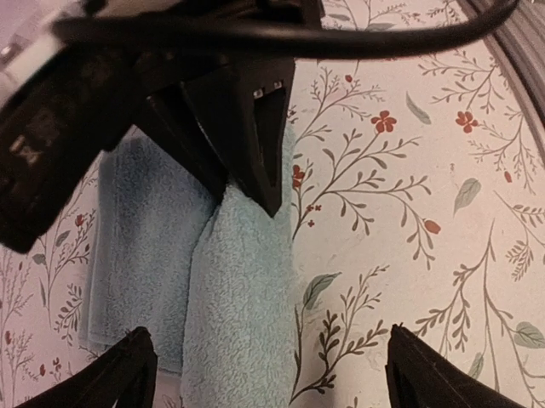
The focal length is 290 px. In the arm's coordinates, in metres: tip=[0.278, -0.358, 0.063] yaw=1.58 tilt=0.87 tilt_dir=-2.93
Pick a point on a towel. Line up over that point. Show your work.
Towel: at (239, 342)
Going straight down, the gripper lands at: (283, 340)
Offset right in the image: about -0.015 m
Offset up in the image: about 0.001 m
Image right, in the arm's axes = (cos(yaw), sin(yaw)) = (cos(1.58), sin(1.58)) = (-0.009, 1.000)
Image up, in the arm's axes = (-sin(yaw), cos(yaw)) = (-1.000, -0.009)
Move = offset right * image right + offset up * image up = -0.015 * (-0.009, 1.000) + 0.001 * (-1.000, -0.009) = (-0.001, -0.015) m
Target = tip + move = (0.278, -0.358) + (-0.001, -0.015) = (0.277, -0.373) m
Distance to move = sqrt((-0.001)^2 + (-0.015)^2) = 0.015 m
Lined up to begin with (within 0.02 m)? 0.015 < 0.02, so yes
